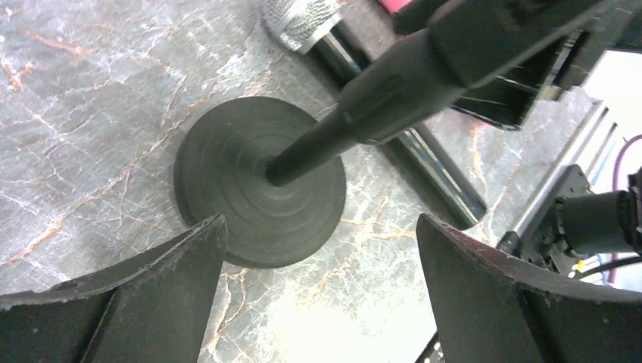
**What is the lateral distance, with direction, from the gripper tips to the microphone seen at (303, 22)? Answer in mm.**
left: 11

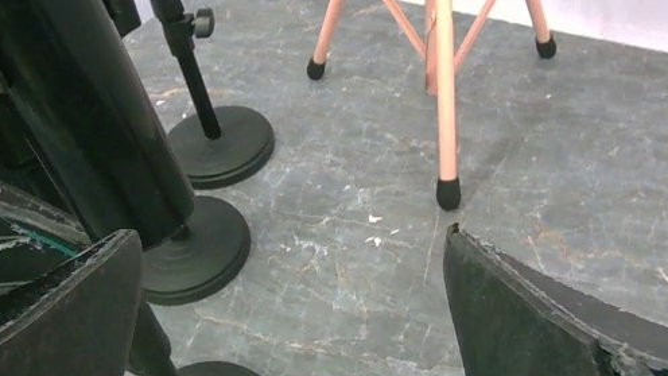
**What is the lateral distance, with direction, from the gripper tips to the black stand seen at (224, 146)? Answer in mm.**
left: 70

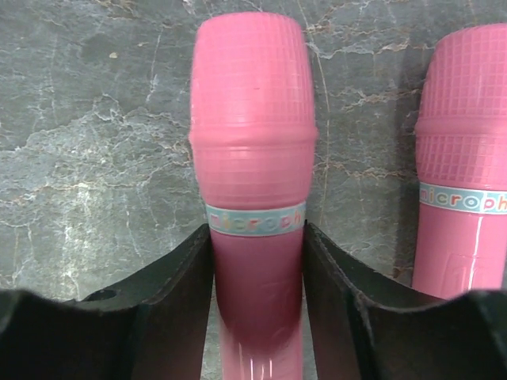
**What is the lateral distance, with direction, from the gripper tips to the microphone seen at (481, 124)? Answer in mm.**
right: 81

